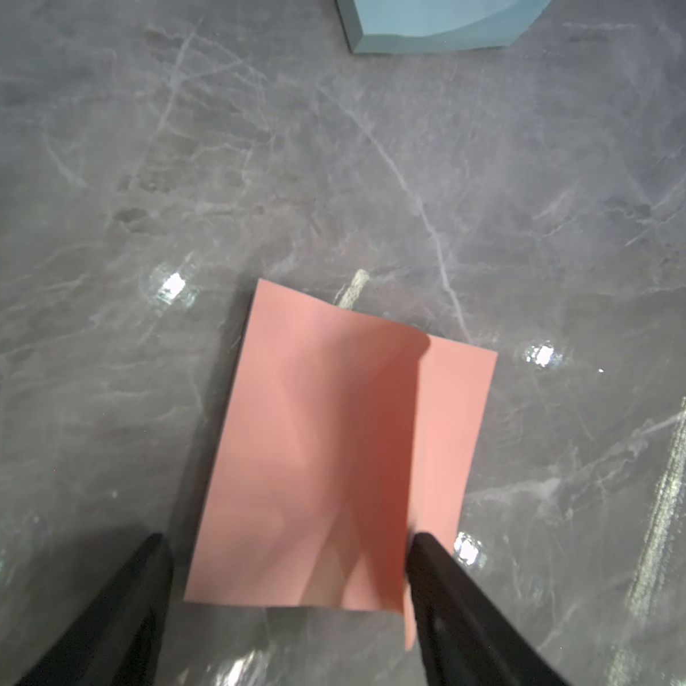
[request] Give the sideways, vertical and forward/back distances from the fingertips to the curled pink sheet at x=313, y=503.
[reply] Right by 0.6 cm; up by 0.1 cm; forward by 1.3 cm.
